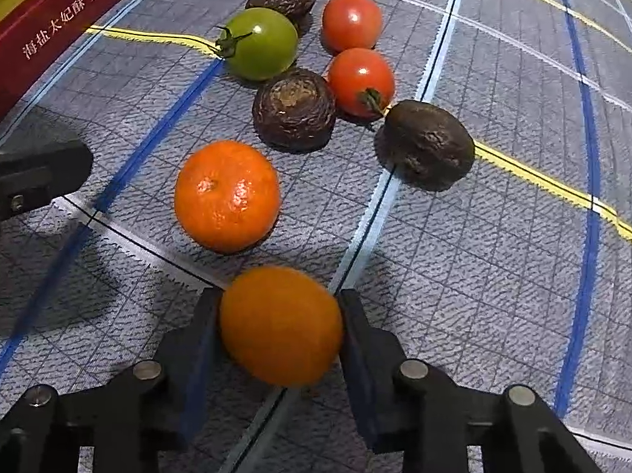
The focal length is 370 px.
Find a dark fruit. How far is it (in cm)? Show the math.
Pixel: (292, 109)
Endpoints: (254, 98), (334, 120)
Span in the image = √((334 - 254)² + (120 - 98)²) = 83 px
Physical span ≈ 3.4 cm
Depth = focal length × physical span / span in the image = 370 × 3.4 / 83 = 15.2 cm
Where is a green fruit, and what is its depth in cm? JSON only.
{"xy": [258, 41], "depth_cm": 15.1}
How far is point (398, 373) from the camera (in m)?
0.08
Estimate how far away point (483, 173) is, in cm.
14.8
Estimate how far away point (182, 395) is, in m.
0.07
